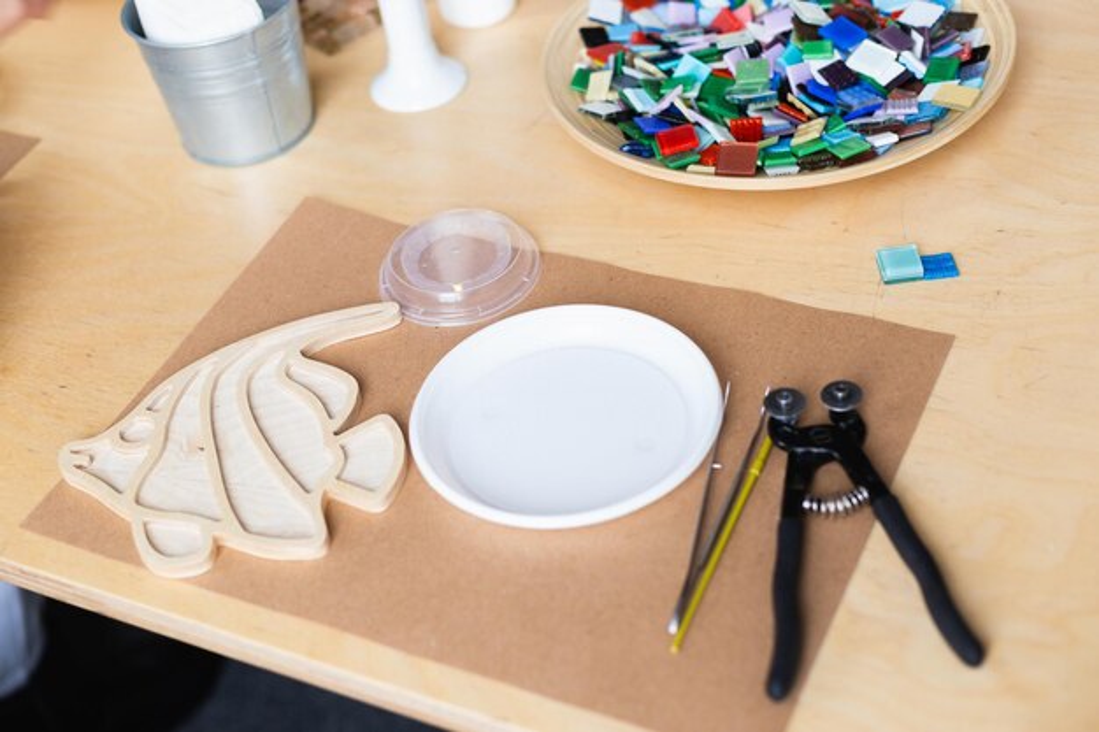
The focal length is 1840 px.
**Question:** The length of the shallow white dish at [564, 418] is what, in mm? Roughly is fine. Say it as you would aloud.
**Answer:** one hundred seventy millimetres

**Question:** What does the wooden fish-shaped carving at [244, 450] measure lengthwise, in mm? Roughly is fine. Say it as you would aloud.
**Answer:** one hundred eighty-nine millimetres

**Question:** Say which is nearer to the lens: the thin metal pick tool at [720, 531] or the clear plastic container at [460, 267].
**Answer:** the thin metal pick tool

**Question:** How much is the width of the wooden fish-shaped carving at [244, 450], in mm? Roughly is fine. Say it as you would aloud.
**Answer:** one hundred twenty millimetres

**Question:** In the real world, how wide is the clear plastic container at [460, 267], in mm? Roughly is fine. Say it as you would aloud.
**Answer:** ninety-six millimetres

